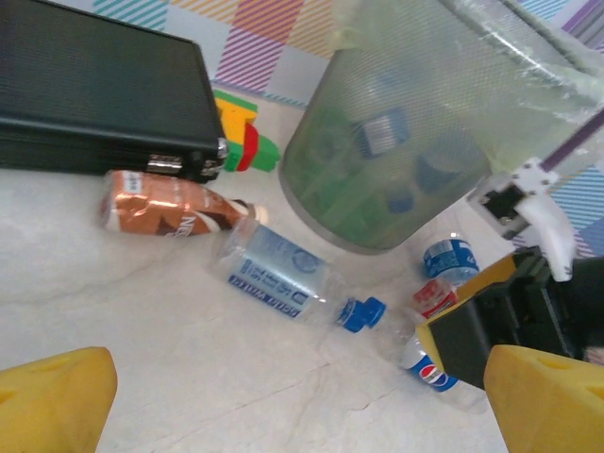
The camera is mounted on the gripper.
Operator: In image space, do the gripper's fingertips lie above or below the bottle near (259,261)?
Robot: below
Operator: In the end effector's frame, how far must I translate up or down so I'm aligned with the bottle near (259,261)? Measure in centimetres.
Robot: 10.2 cm down
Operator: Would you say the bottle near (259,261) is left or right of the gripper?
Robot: left
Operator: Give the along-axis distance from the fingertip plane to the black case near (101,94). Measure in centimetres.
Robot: 30.6 cm
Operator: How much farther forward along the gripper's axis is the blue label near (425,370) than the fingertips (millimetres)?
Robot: 204 mm
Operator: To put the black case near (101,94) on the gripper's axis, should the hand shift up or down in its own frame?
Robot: up
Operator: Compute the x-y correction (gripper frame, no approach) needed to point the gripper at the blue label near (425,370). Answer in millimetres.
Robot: 130 mm to the right, then 222 mm down
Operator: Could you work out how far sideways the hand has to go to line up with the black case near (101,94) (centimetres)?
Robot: 18.8 cm to the left
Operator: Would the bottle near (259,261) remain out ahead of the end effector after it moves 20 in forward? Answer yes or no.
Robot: no
